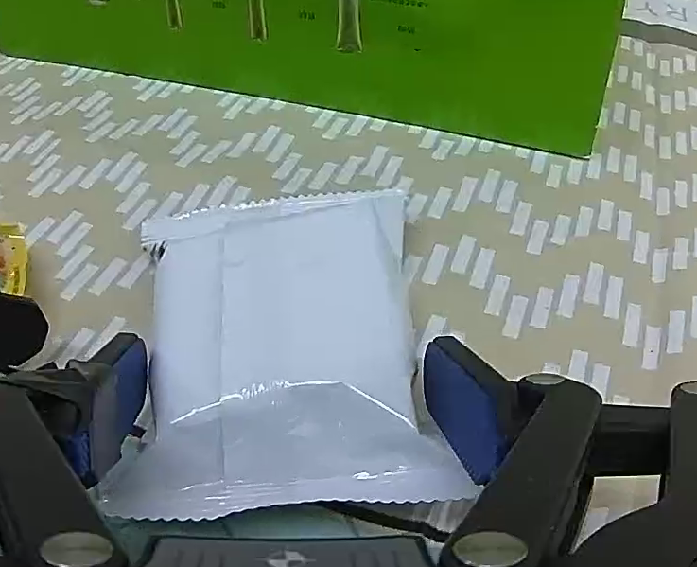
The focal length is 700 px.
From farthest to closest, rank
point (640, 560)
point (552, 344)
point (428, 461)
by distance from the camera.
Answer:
point (552, 344) → point (428, 461) → point (640, 560)

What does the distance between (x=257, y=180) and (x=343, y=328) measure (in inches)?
4.20

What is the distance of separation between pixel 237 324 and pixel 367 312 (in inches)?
1.07

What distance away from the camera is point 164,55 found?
27.5 cm

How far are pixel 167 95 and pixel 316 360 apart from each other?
0.589 feet

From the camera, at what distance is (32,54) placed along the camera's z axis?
299mm

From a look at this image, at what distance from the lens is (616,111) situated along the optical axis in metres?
0.273

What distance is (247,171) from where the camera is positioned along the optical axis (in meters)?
0.242

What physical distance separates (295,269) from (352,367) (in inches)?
1.16

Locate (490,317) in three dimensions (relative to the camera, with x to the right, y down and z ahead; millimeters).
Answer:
(40, 10, 198)

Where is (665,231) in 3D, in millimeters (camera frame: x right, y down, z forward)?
(107, -14, 222)

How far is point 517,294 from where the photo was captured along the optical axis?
0.204 m

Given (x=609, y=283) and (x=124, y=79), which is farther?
(x=124, y=79)

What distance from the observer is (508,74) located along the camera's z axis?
0.233 m

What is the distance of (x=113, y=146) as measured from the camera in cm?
25.3

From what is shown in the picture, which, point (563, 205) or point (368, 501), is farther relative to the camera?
point (563, 205)

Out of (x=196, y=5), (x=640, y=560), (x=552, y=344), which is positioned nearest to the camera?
(x=640, y=560)

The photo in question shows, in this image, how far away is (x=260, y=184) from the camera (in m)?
0.238

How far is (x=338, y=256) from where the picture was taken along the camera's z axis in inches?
6.39

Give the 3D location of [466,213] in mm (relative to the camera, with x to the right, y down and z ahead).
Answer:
(39, -22, 228)

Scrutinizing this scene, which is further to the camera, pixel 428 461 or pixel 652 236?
pixel 652 236

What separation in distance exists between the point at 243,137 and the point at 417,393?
0.477 ft

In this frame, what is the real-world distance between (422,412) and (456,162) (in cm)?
12.7
